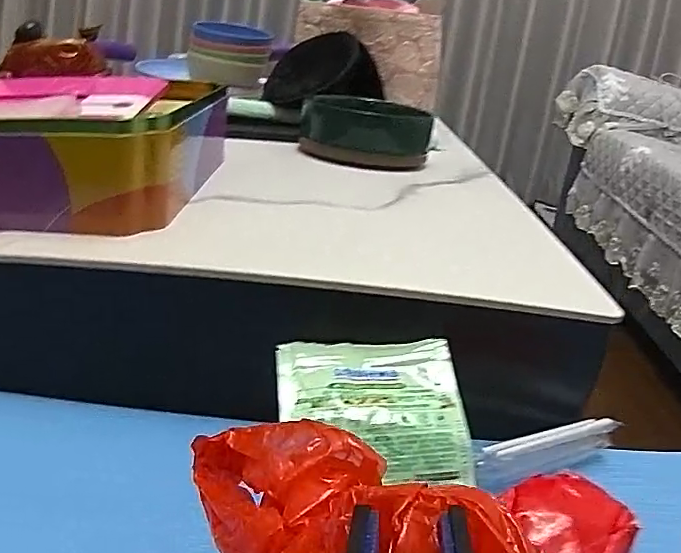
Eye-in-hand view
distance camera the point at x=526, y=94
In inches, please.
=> 82.6 inches.
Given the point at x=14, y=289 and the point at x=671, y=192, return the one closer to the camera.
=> The point at x=14, y=289.
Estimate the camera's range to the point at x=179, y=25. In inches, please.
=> 78.2 inches.
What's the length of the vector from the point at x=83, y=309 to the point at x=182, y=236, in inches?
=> 3.1 inches.
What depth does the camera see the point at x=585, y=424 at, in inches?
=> 14.1 inches.
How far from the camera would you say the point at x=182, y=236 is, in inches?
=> 15.1 inches.
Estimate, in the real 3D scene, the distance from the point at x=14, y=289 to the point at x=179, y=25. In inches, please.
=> 75.0 inches.
